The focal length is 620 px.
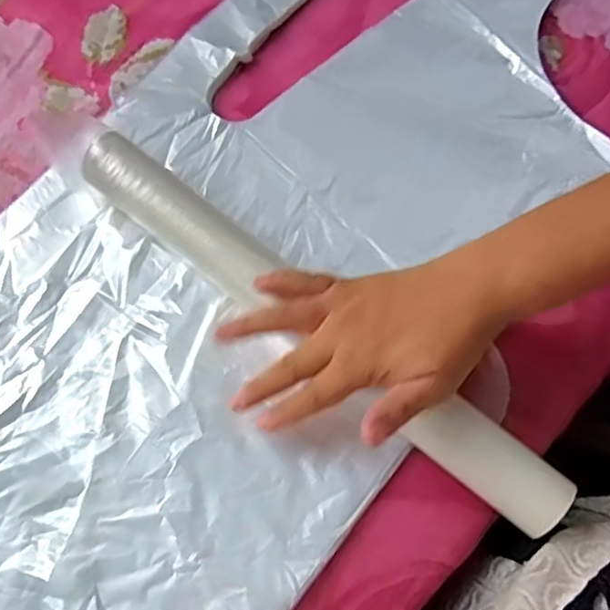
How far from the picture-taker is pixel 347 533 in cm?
37.1

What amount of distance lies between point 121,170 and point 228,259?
0.089 meters

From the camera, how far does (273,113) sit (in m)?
0.463

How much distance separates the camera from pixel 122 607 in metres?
0.340

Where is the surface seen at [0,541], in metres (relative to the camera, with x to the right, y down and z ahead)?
(-0.181, 0.141, 0.347)

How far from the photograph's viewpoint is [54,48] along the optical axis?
1.583 feet

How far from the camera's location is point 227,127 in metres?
0.458

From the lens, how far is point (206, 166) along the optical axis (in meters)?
0.450

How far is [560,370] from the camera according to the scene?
413 millimetres

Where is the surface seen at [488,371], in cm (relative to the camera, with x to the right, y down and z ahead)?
(11.9, 4.7, 41.6)

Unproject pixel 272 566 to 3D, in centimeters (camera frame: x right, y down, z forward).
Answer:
(-2.0, 15.7, 35.4)

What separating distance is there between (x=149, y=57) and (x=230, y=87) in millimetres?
67

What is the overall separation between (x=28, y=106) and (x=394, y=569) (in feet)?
1.347

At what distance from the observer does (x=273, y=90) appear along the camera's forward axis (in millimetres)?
480

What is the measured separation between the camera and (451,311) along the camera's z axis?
13.17 inches

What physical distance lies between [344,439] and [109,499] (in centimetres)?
14.8

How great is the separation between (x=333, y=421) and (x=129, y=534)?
0.465ft
